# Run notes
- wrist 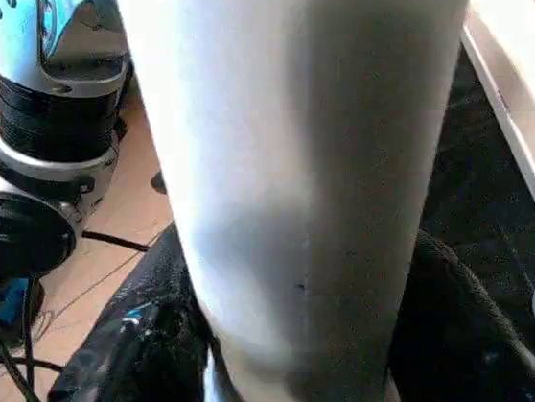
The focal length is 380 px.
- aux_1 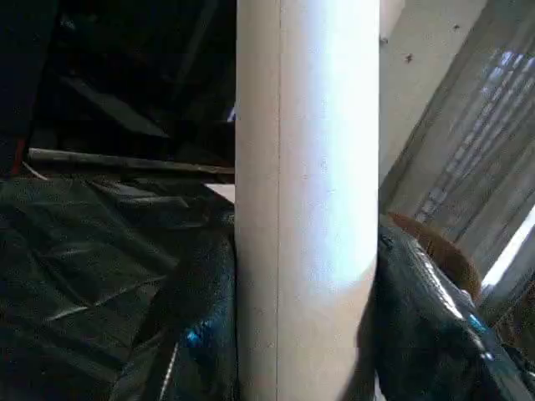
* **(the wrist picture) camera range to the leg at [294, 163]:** 49 mm
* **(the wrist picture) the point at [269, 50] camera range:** 41 mm
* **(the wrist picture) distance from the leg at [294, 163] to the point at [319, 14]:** 17 mm
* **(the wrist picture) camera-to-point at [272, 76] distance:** 42 mm
